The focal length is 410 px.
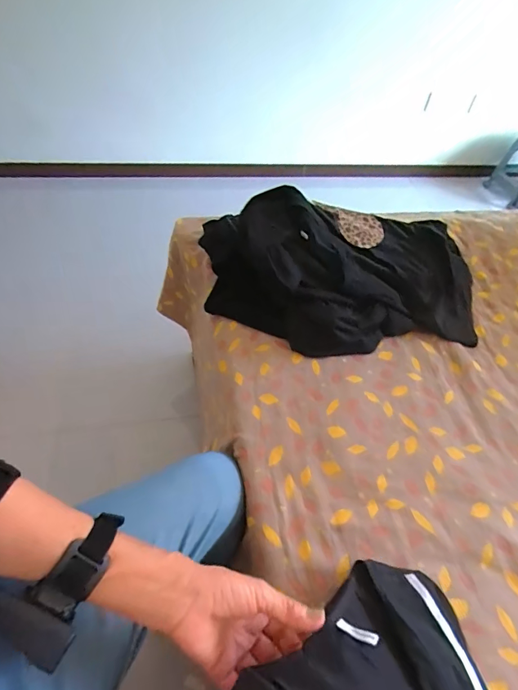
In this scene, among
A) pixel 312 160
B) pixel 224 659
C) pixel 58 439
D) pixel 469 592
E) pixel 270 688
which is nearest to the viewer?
pixel 270 688

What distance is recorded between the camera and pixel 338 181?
208.2 cm

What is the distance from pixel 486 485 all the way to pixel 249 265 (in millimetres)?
484

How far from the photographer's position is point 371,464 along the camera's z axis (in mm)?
531

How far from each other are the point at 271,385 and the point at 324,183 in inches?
68.07

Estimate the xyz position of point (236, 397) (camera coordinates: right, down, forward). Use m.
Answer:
(-0.034, 0.078, 0.608)

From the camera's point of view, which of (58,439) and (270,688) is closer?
(270,688)

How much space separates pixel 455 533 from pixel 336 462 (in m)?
0.160

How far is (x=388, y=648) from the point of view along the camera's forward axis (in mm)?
368

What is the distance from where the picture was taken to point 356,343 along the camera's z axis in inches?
25.63

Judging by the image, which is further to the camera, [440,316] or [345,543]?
[440,316]

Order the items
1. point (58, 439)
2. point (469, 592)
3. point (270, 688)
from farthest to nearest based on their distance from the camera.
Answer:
point (58, 439), point (469, 592), point (270, 688)

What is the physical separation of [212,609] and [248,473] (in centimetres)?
19.5

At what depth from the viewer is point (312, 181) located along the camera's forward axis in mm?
2039

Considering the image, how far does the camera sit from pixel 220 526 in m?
0.481

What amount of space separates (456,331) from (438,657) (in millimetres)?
468

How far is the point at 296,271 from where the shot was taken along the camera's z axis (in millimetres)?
643

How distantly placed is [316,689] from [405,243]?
0.632 metres

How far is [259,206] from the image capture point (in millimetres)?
687

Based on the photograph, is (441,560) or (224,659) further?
(441,560)

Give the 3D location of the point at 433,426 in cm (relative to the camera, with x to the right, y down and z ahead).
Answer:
(24.4, 11.5, 56.9)

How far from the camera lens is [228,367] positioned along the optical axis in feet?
2.097

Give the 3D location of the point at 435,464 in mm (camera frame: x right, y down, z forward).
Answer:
(234, 159, 538)
